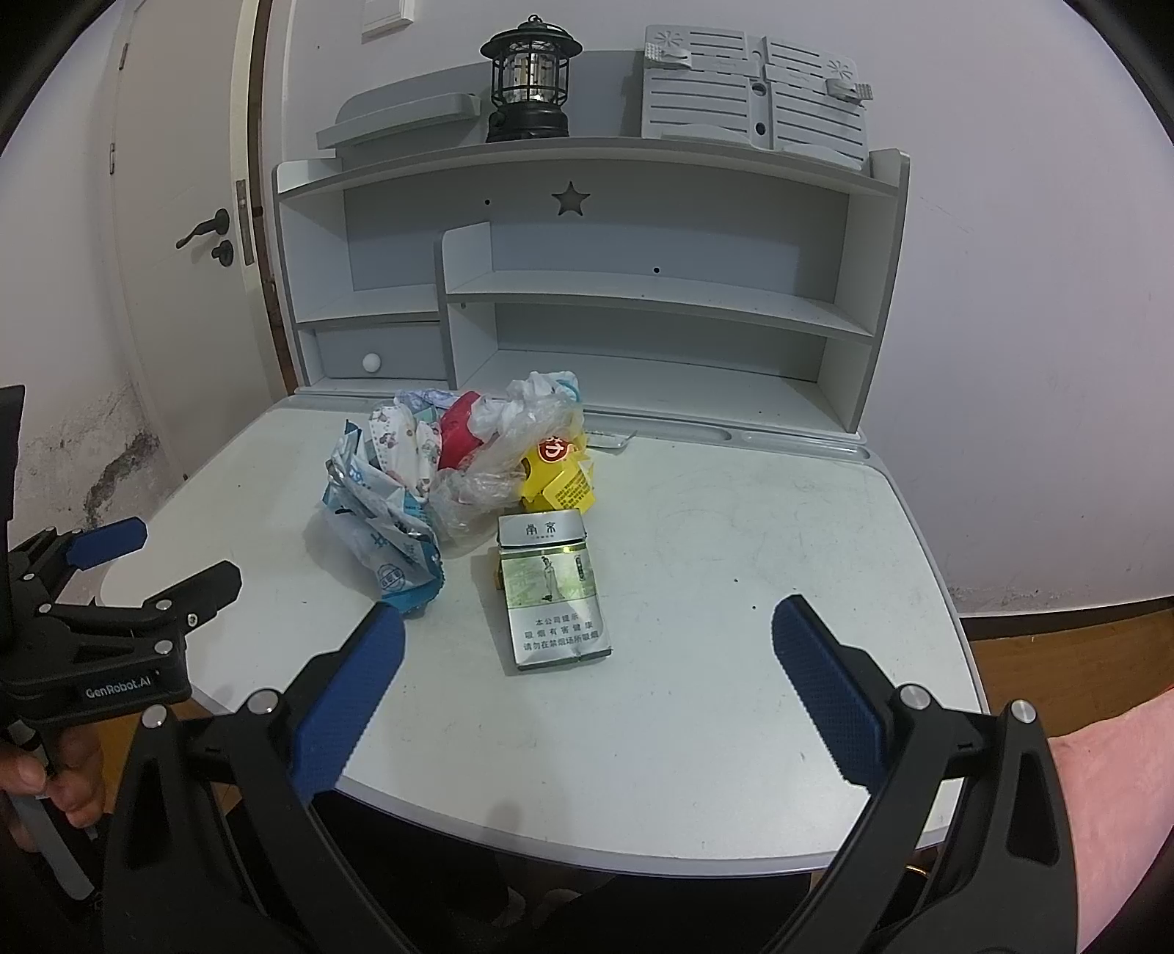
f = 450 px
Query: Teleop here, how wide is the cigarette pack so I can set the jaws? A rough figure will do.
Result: Around 6 cm across.
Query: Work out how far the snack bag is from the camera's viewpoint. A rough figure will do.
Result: About 26 cm.
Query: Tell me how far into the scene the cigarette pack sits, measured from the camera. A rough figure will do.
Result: The cigarette pack sits about 27 cm away.
